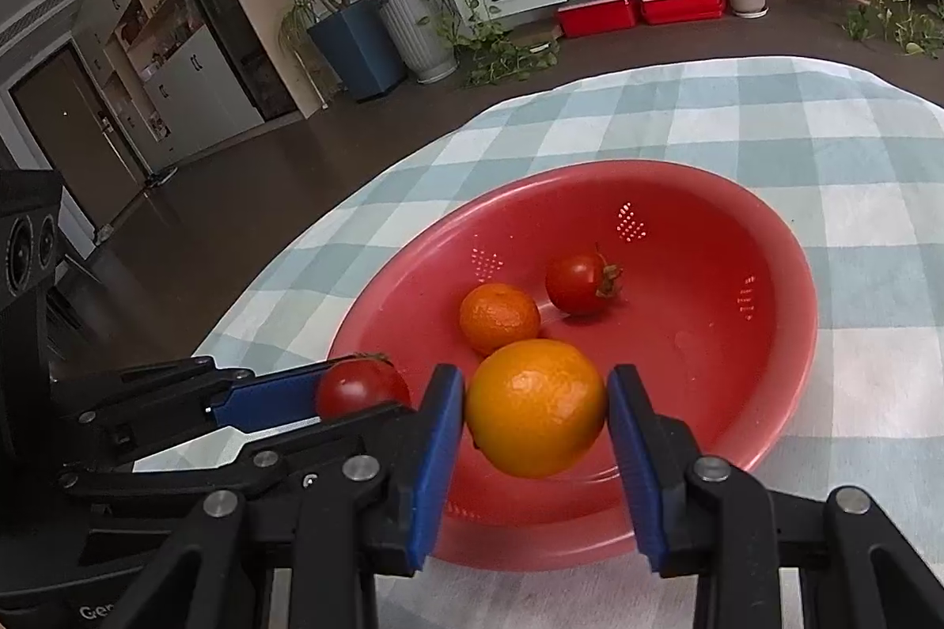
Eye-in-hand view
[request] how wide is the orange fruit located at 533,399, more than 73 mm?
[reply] Nope
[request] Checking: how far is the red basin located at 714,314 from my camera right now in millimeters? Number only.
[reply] 205
